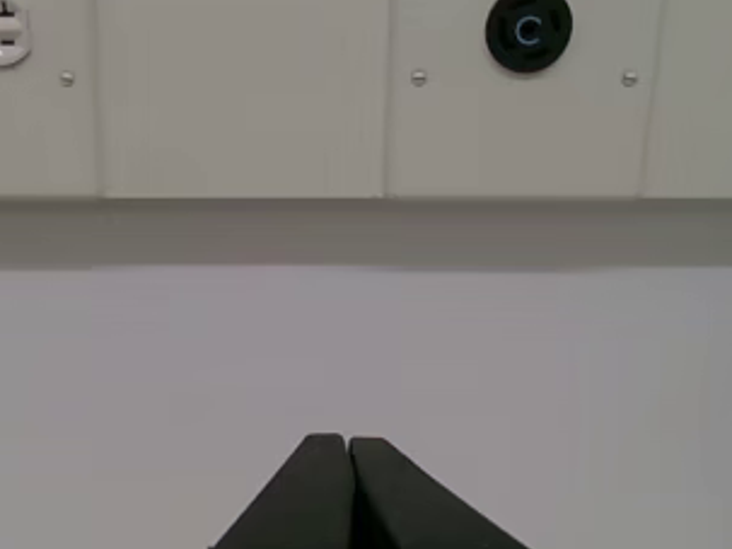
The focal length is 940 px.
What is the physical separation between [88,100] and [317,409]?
0.723 feet

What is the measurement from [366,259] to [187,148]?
126 millimetres

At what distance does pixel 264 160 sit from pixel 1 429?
0.748 feet

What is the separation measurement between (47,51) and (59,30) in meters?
0.011

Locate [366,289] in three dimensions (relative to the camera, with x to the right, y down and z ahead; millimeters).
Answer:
(-1, 8, 520)

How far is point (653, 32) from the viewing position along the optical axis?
448 millimetres

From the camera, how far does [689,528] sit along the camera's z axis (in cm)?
59.3

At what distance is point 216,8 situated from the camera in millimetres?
417

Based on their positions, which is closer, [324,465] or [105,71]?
[324,465]

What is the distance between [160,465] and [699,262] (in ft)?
1.064

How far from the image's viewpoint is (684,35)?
0.452 metres

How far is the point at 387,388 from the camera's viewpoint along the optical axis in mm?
540

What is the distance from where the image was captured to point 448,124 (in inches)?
17.65

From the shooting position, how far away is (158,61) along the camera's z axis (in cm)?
42.1

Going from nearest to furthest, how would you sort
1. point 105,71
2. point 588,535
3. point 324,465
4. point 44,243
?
point 324,465, point 105,71, point 44,243, point 588,535

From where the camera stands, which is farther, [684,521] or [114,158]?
[684,521]

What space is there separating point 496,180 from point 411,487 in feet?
1.244

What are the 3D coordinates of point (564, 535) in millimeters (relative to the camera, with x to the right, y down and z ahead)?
(120, 160, 584)

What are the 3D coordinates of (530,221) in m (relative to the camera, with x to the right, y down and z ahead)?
(0.087, -0.028, 0.520)

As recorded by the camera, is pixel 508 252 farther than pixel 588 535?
No

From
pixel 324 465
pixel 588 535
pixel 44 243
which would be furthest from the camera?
pixel 588 535

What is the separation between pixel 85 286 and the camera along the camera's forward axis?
49.9 centimetres

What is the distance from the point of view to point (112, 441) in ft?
1.731
